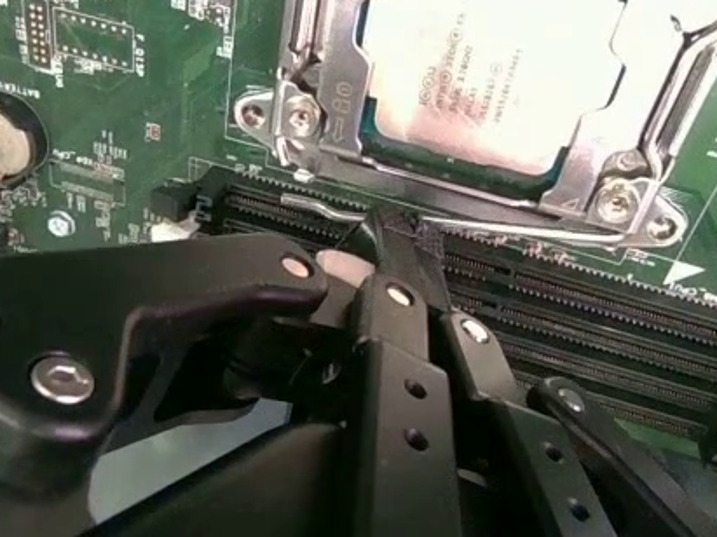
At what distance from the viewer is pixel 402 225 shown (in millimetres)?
146

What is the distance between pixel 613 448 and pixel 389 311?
0.04 m

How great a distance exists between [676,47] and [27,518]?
0.413 feet

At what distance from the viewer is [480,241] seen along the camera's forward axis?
0.538 feet

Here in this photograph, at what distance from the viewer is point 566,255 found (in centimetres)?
16.1

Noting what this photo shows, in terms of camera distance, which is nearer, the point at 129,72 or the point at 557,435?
the point at 557,435

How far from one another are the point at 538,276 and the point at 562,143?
0.04 m

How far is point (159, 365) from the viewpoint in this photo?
92 mm

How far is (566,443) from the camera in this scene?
0.325 feet

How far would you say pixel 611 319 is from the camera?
0.17 meters

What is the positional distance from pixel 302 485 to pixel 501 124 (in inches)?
3.53

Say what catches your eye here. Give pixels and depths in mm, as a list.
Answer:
- cpu [489, 37]: 131 mm

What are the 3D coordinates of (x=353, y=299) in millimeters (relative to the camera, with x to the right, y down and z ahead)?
(-1, 5, 117)

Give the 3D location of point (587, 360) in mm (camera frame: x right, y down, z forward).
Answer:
(57, 23, 172)

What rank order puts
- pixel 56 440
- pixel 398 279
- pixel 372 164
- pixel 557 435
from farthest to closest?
pixel 372 164 > pixel 398 279 > pixel 557 435 > pixel 56 440

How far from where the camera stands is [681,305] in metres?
0.16

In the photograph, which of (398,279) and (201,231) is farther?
(201,231)

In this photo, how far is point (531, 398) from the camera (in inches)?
4.69
